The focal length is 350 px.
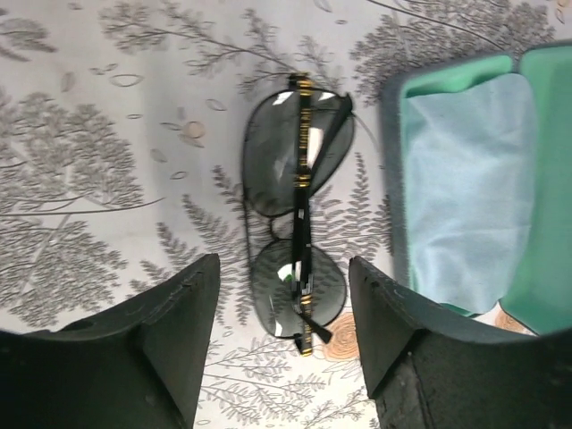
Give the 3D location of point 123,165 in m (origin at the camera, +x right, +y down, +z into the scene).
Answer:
(-0.070, -0.022, 0.148)

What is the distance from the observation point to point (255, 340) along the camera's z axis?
20.5 cm

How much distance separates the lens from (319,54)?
0.509 ft

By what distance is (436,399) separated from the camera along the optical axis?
0.206 ft

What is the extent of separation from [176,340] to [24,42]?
0.12 meters

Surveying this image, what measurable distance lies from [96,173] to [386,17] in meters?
0.15

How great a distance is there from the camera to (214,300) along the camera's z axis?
0.14m

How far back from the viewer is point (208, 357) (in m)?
0.20

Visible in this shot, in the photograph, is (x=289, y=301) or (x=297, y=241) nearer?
(x=297, y=241)

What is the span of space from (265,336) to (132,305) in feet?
0.42

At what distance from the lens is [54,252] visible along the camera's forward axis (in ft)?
0.50

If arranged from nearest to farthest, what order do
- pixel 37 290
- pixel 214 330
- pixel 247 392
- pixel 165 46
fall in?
pixel 165 46
pixel 37 290
pixel 214 330
pixel 247 392

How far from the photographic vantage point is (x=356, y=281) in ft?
0.43

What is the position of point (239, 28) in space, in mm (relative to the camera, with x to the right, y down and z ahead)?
(-19, -78, 142)

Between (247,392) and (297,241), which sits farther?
(247,392)

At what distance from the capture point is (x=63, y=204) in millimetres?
147

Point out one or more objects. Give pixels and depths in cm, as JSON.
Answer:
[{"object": "light blue cloth", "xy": [456, 179], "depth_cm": 19.0}, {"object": "sunglasses", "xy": [299, 206], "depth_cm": 16.7}]

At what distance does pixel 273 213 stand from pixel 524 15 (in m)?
0.16
